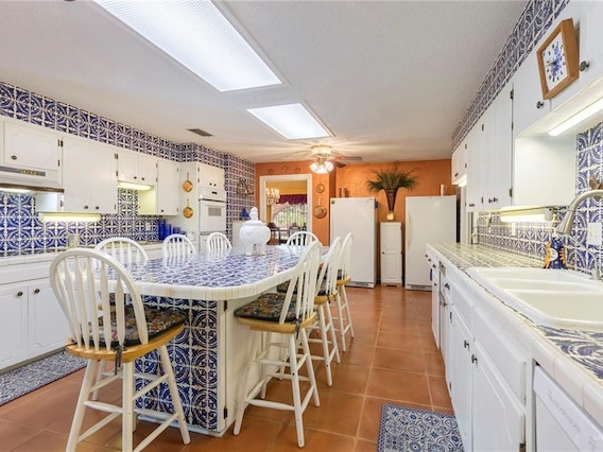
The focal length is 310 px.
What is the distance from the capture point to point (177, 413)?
1.61m

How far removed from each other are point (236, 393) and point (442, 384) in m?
1.46

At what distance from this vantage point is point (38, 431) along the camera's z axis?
1786 millimetres

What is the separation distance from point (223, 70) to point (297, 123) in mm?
1441

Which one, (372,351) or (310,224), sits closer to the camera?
(372,351)

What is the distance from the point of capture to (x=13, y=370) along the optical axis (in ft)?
8.31

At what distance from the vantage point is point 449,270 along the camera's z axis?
1943 mm

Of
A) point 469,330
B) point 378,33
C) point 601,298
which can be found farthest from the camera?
point 378,33

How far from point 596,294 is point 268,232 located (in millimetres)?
2106

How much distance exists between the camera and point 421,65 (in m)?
2.31

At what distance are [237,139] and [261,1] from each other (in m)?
2.90

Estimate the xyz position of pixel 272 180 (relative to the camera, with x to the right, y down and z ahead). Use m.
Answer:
(-0.59, -0.94, 6.36)

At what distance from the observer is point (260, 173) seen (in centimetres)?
637

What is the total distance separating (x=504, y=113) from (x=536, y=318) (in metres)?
1.50

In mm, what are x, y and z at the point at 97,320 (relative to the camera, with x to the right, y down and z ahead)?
(-864, 403, 1336)

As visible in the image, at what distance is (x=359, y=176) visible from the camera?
6238 mm

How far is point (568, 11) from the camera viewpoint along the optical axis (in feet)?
3.68

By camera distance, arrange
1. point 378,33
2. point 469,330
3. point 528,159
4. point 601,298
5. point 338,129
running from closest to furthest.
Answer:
point 601,298, point 469,330, point 528,159, point 378,33, point 338,129

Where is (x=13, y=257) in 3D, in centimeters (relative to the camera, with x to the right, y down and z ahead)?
(-234, 25, 259)

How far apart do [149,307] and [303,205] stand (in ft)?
24.1

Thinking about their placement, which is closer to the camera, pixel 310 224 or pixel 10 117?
pixel 10 117

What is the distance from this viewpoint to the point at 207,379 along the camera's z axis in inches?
67.0

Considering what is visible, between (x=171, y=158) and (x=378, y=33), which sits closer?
(x=378, y=33)
